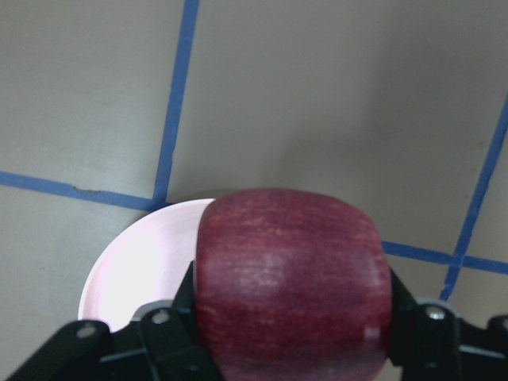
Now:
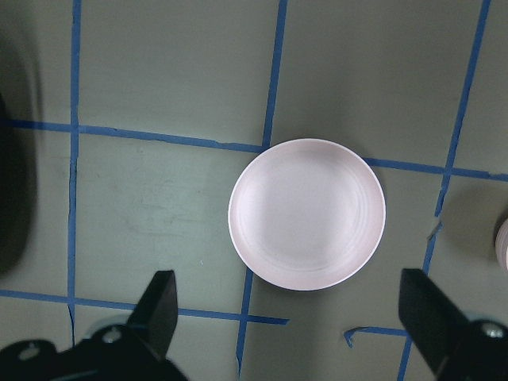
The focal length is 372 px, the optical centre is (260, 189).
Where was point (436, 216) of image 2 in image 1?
hidden
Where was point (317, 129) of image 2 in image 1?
[249, 180]
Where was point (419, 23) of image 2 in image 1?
[432, 14]
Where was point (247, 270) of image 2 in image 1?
out of view
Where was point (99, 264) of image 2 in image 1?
out of view
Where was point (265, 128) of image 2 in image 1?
[159, 170]
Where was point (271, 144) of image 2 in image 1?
[169, 198]
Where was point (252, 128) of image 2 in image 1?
[135, 169]
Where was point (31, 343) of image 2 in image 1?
on the gripper
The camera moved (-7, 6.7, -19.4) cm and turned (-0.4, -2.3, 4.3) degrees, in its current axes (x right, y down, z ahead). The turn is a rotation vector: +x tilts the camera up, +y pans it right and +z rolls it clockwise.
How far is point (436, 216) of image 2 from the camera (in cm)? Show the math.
Same point in image 1: hidden, so can't triangulate
Estimated depth ≈ 49.9 cm
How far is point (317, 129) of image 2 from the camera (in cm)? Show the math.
Same point in image 1: (249, 180)
Lens distortion: small
Without the rotation = (249, 180) rotated by (0.4, 2.3, -4.3) degrees = (263, 178)
Disparity in x = 263 − 317 = -54 px
Pixels from centre = 263 − 260 = 3 px
Depth = (focal length × move right − pixels from centre × move ahead) / disparity = (372 × (-7) − 3 × (-19.4)) / (-54) = (-2604 − (-58.2)) / (-54) = -2545.8 / (-54) = 47.1 cm
